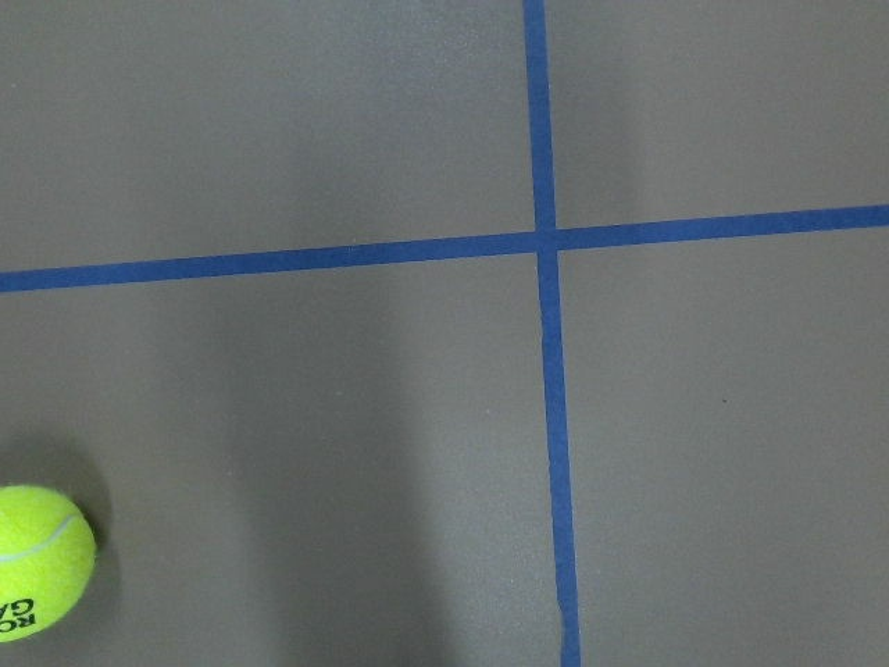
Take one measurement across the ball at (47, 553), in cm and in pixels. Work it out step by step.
True size ≈ 6.1 cm
Endpoints: (47, 489), (47, 627)
Size in the image = 627 − 489 = 138 px
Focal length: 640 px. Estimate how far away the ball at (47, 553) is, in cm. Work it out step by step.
Depth = focal length × true size / size in the image = 640 × 6.1 / 138 = 28.3 cm
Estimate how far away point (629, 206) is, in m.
0.311
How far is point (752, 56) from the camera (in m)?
0.304
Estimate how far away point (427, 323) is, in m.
0.320
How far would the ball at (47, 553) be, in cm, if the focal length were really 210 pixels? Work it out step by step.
Depth = focal length × true size / size in the image = 210 × 6.1 / 138 = 9.3 cm
